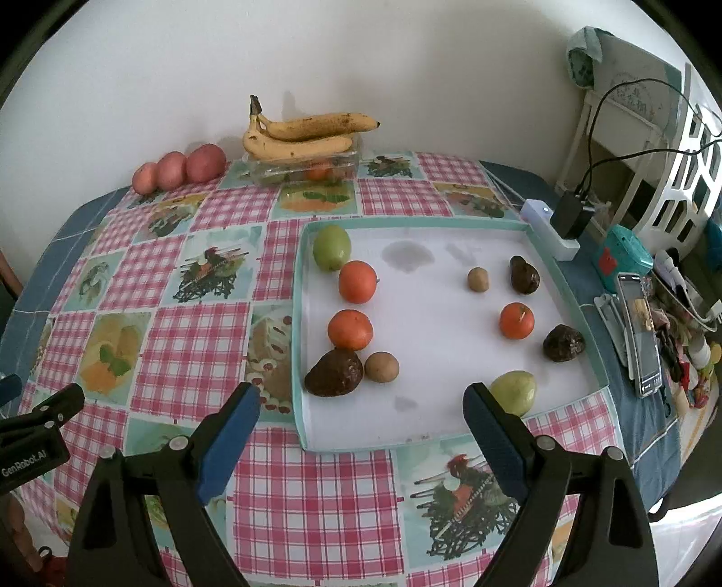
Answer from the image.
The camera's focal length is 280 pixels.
### From where this photo was taken, how far away is pixel x=418, y=99 in m?
0.410 meters

### From where this photo was taken, how far away is pixel x=339, y=297 in m?
0.268 meters

### From where this photo was taken, how far away is pixel x=394, y=196 in m?
0.373 meters

### From where this photo was taken, how far away is pixel x=480, y=320 in m?
0.257 meters

### From where this photo was taken, how far away is pixel x=414, y=270 in m?
0.291 meters

